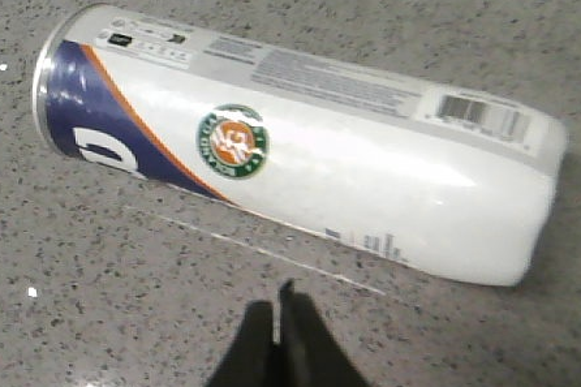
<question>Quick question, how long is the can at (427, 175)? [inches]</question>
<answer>8.0 inches or so.</answer>
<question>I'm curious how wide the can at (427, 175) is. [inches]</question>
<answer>It's about 2.6 inches across.</answer>
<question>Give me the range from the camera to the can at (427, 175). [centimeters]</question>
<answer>Estimated at 21.6 centimeters.</answer>
